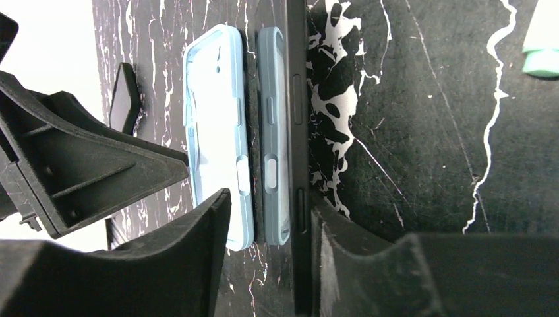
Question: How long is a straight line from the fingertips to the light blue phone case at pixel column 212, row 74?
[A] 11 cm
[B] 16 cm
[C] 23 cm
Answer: A

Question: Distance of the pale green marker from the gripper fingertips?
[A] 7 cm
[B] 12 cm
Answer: B

